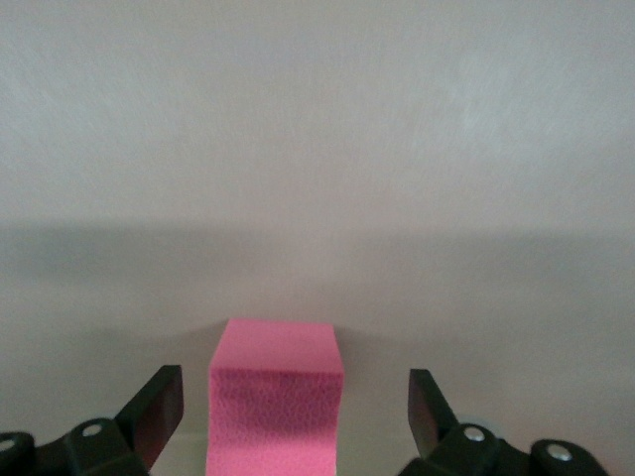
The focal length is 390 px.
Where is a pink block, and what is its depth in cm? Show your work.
Pixel: (276, 372)
Edge pixels: (210, 396), (339, 401)
Size in the image = √((339 - 210)² + (401 - 396)²) = 129 px
Physical size ≈ 5.4 cm
Depth = focal length · physical size / size in the image = 390 · 5.4 / 129 = 16.3 cm
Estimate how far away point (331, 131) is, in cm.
20.2
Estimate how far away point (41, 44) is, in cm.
18.7
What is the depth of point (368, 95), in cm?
20.0
